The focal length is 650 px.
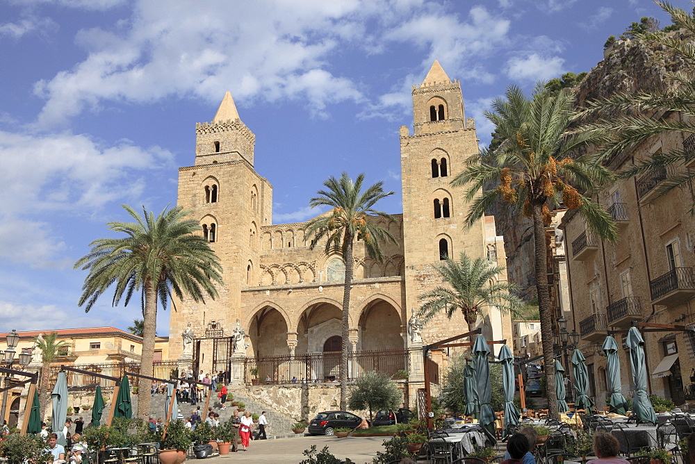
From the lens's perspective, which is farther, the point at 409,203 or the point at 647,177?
the point at 409,203

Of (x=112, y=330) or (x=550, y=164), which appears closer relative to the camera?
(x=550, y=164)

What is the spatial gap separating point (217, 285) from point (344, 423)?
16.4 m

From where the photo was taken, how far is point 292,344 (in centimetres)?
3609

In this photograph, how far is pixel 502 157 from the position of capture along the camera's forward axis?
1636 centimetres

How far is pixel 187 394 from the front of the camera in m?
26.9

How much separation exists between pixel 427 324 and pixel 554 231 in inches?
369

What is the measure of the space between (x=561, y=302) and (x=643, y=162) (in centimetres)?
2331

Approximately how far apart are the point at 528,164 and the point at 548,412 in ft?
21.5

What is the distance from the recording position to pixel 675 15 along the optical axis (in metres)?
11.2

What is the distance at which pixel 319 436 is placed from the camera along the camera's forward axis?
2339cm

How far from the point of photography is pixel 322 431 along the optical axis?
23156 mm

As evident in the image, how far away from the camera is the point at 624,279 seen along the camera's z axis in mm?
22281

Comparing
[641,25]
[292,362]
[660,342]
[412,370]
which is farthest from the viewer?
[641,25]

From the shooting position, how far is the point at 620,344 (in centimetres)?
2262

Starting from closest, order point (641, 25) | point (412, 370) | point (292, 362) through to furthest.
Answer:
point (412, 370)
point (292, 362)
point (641, 25)

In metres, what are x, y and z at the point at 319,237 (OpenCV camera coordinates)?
(-1.35, 0.28, 31.12)

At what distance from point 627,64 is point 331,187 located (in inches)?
1039

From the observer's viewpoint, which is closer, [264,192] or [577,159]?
[577,159]

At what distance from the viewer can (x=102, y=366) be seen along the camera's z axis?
3312 cm

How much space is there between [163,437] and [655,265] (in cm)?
1510

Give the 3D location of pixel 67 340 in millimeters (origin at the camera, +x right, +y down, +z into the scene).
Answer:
(-18334, 7065, 42500)

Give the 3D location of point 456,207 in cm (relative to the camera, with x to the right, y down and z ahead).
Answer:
(616, -139, 3659)
